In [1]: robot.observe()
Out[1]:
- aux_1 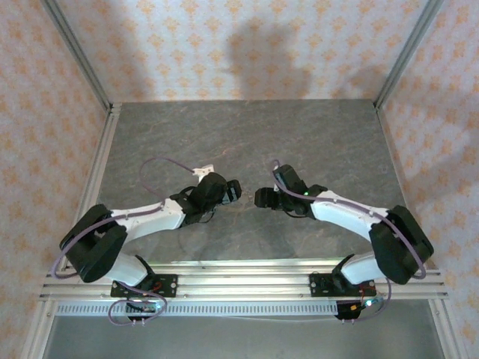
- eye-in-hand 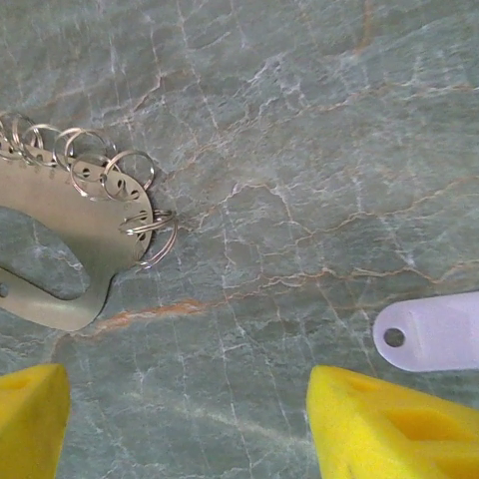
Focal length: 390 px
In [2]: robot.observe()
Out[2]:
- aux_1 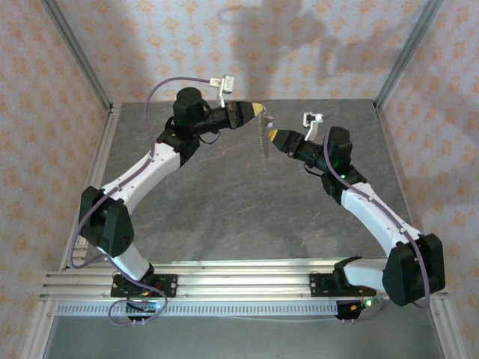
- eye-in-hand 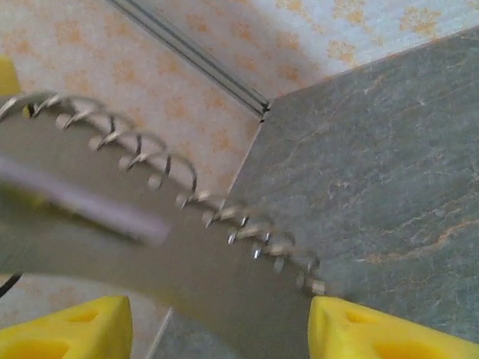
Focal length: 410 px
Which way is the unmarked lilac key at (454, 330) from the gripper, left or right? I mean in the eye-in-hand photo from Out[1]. right
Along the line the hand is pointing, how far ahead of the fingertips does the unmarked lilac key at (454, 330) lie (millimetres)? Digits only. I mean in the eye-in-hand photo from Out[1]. 24
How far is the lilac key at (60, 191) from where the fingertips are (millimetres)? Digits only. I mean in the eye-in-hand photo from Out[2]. 48
